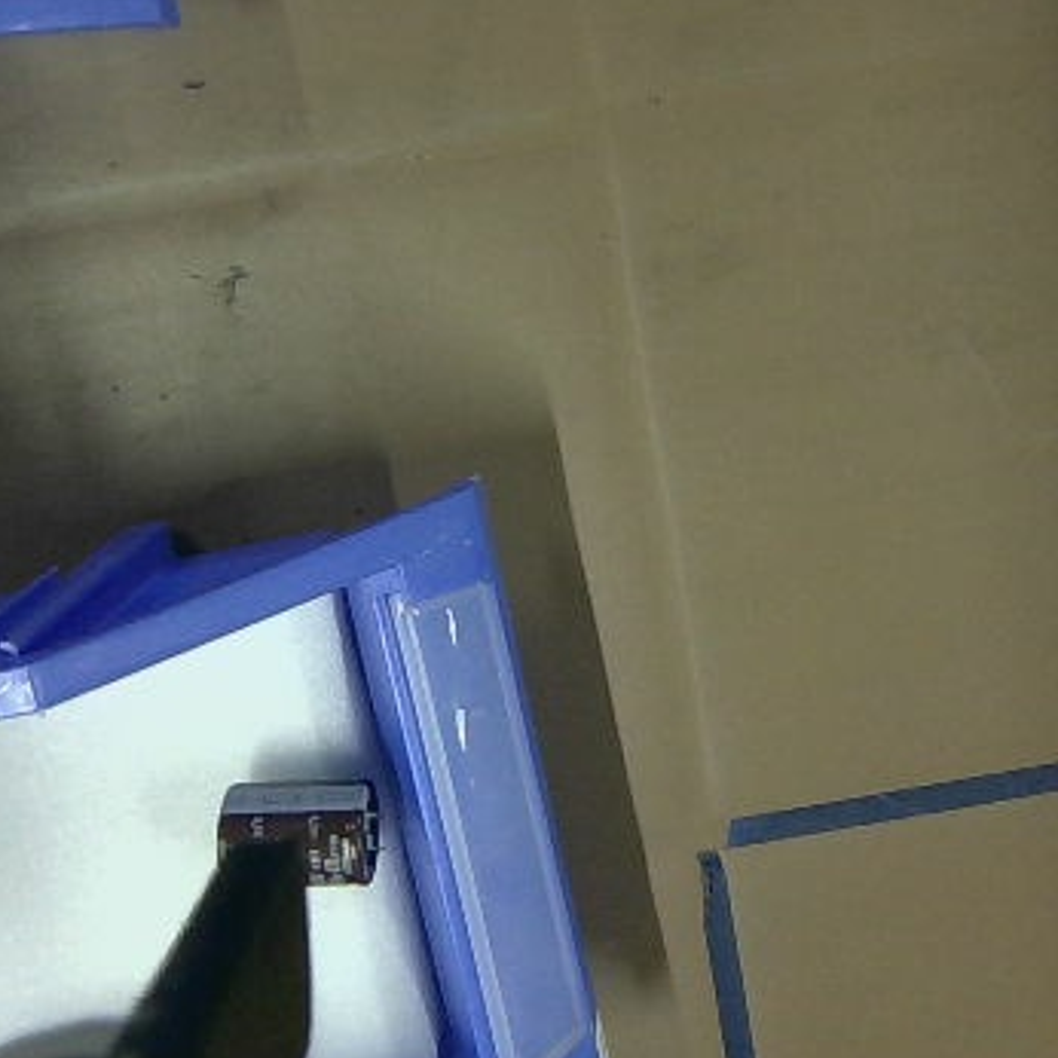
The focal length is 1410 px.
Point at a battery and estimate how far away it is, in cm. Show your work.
Pixel: (319, 814)
Edge pixels: (218, 836), (377, 832)
Size in the image = sqrt((377 - 218)^2 + (836 - 832)^2) = 159 px
Actual size: about 5.0 cm
Distance = focal length * actual size / size in the image = 1410 * 5.0 / 159 = 44.3 cm
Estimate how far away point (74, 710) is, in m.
0.444
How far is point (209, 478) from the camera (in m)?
0.446
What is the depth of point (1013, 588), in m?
0.461
